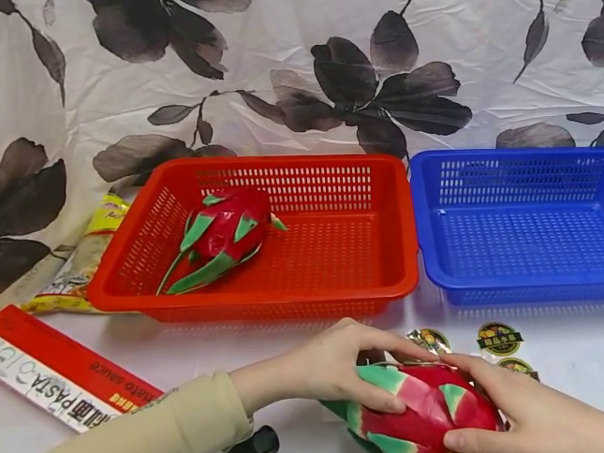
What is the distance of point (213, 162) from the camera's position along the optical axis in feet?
2.347

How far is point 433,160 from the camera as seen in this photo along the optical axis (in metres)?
0.634

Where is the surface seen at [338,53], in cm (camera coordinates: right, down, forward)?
(4.8, -26.1, 59.8)

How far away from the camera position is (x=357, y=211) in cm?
70.6

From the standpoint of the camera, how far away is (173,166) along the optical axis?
67.6 centimetres

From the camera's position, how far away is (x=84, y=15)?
0.594 meters

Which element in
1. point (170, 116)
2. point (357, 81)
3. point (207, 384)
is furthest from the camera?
point (170, 116)

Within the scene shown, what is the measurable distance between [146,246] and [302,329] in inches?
8.89

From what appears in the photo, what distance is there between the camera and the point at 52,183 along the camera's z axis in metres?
0.648

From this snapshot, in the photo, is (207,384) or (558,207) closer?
(207,384)

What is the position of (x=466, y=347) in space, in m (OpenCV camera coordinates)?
(0.192, 0.158, 0.523)

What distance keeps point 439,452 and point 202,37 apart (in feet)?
1.919

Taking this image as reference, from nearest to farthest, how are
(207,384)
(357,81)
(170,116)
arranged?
1. (207,384)
2. (357,81)
3. (170,116)

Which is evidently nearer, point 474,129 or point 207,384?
point 207,384

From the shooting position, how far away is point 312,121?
0.698 metres

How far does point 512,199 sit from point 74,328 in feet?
2.076

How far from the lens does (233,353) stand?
584 millimetres

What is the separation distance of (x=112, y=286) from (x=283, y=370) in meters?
0.250

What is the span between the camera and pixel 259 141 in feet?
2.466

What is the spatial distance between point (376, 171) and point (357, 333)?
1.062 feet

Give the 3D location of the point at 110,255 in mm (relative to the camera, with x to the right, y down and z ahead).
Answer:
(-208, 32, 571)

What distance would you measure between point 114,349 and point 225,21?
0.467 meters
